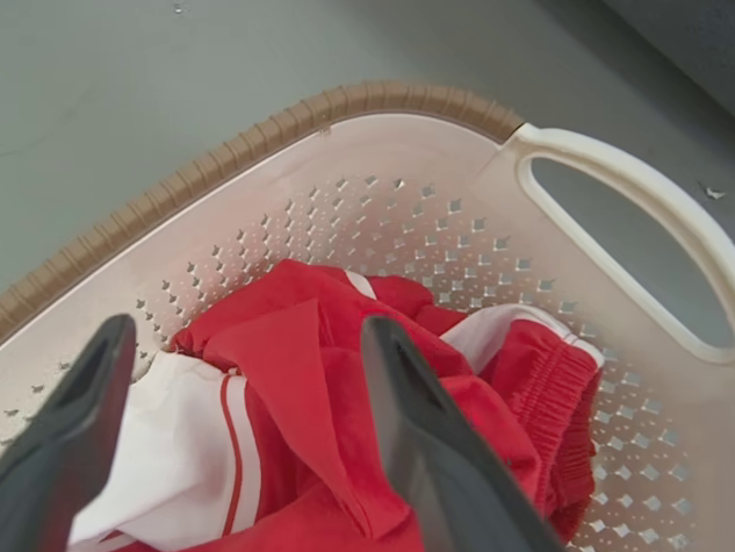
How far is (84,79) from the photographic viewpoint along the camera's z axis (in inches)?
13.88

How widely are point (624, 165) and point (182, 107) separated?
0.875ft

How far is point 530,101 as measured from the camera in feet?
1.397

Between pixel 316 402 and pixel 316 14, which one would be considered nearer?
pixel 316 402

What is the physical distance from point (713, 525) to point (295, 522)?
152 mm

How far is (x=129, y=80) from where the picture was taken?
1.183 feet

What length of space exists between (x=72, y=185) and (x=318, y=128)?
19.6 cm

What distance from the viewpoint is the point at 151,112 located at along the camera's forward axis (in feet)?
1.172

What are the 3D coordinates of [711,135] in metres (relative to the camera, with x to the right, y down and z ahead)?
(0.238, -0.098, 0.452)

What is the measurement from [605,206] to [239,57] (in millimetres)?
264

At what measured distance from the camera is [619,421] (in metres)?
0.264

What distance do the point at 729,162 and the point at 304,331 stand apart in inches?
14.44

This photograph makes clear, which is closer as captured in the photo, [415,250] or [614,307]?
[614,307]

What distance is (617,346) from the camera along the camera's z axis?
0.251 metres

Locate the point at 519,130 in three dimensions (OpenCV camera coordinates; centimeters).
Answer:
(5.5, -5.3, 22.7)

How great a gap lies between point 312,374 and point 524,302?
4.21 inches

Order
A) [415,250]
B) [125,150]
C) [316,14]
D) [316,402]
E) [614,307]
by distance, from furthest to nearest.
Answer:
1. [316,14]
2. [125,150]
3. [415,250]
4. [614,307]
5. [316,402]

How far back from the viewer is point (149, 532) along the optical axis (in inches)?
8.75

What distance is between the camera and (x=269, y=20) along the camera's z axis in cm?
40.0

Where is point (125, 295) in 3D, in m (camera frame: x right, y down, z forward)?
(-0.088, 0.007, 0.197)

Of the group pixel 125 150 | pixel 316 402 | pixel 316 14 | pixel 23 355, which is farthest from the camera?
pixel 316 14

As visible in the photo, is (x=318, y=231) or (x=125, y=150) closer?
(x=318, y=231)

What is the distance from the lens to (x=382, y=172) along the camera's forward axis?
254mm
